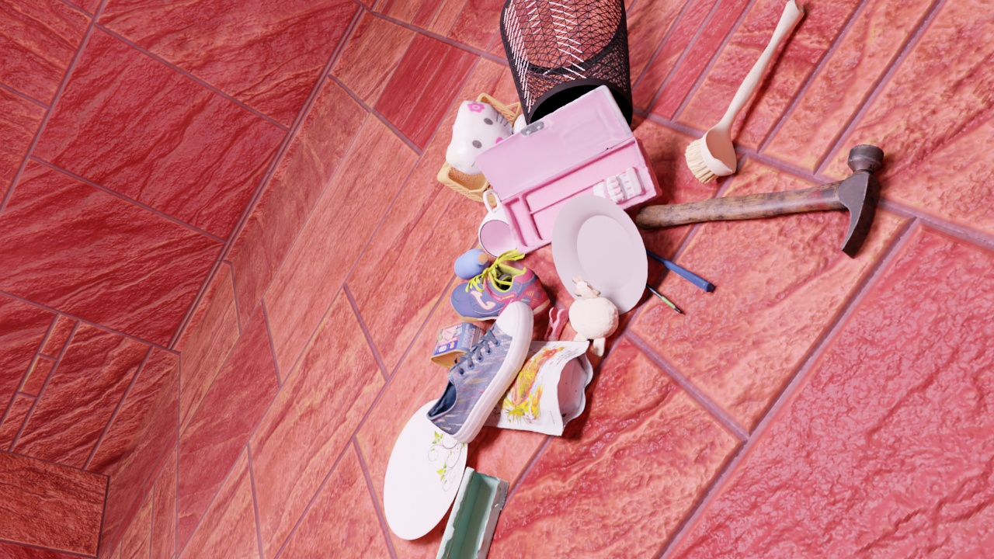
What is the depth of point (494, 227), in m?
1.271
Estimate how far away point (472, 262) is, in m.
1.245
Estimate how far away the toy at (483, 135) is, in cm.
123.7
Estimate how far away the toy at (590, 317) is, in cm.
98.5
